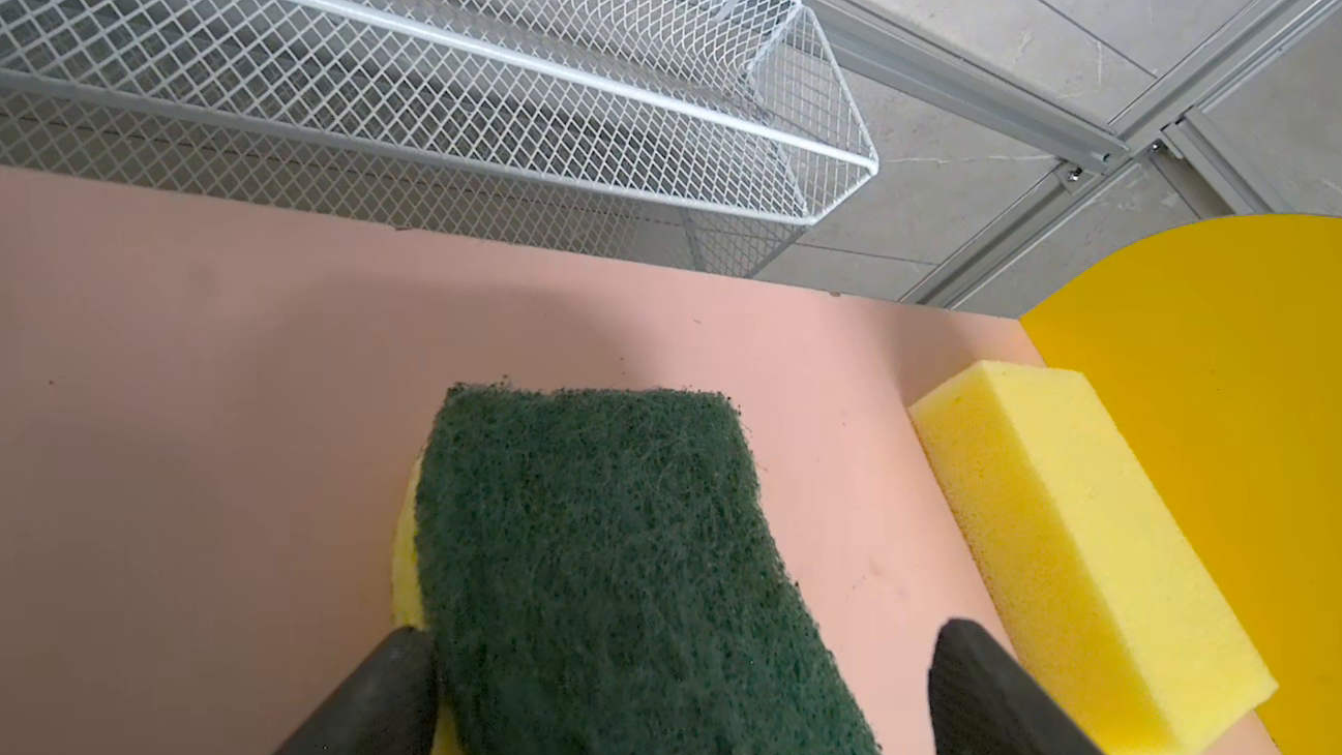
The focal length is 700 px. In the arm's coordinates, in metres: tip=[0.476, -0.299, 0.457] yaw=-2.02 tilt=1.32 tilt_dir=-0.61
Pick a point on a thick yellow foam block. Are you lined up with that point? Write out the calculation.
Thick yellow foam block: at (1125, 630)
Spot straight below the gripper: (562, 748)
Gap right in the image ~ 0.135 m
Gap up in the image ~ 0.034 m
Image right, in the arm's axes = (cos(yaw), sin(yaw)) = (cos(-2.02), sin(-2.02)) = (-0.434, -0.901)
Image up, in the arm's axes = (-sin(yaw), cos(yaw)) = (0.901, -0.434)
Move = gap right * image right + gap up * image up = 0.135 * (-0.434, -0.901) + 0.034 * (0.901, -0.434) = (-0.028, -0.136) m
Goal = tip + move = (0.476, -0.299) + (-0.028, -0.136) = (0.448, -0.435) m
Distance to move = sqrt((-0.028)**2 + (-0.136)**2) = 0.139 m
Lined up (within 0.02 m)? 0.139 >= 0.02, so no
